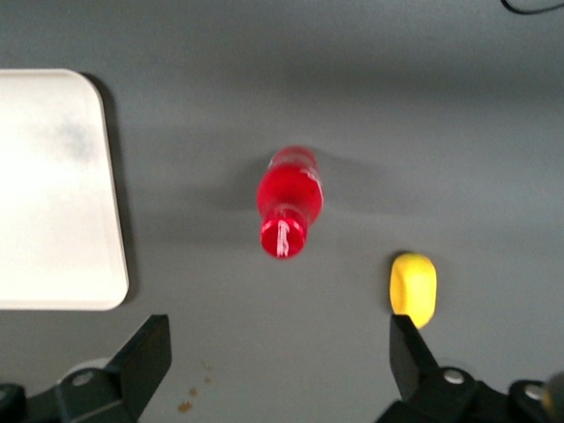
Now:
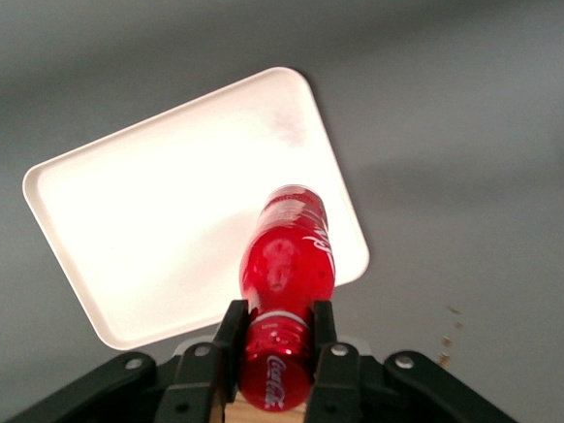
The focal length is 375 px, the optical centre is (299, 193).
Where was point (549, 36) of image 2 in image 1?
[359, 139]
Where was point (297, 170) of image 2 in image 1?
[75, 183]
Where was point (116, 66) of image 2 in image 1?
out of view
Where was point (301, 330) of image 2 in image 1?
moved
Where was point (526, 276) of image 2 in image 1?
[282, 354]
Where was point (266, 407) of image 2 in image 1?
moved
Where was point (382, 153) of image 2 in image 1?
[167, 196]
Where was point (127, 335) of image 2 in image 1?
out of view
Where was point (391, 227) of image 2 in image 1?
[162, 270]
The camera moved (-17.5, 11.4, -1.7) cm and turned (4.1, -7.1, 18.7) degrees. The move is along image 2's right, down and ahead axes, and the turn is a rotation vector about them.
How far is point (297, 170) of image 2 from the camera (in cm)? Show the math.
Match in image 1: (75, 183)
Lens distortion: small
Corrected for the turn = (75, 183) rotated by (-4.1, 7.1, -18.7) degrees = (144, 270)
Disparity in x = 144 - 297 = -153 px
Pixels from centre = 144 - 299 = -155 px
Depth = (focal length * move right - pixels from centre * move ahead) / disparity = (375 * (-17.5) - (-155) * (-1.7)) / (-153) = (-6562.5 - 263.5) / (-153) = -6826 / (-153) = 44.6 cm
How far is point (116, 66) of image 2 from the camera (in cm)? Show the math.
Match in image 1: out of view, so can't triangulate
Depth ~ 42.6 cm
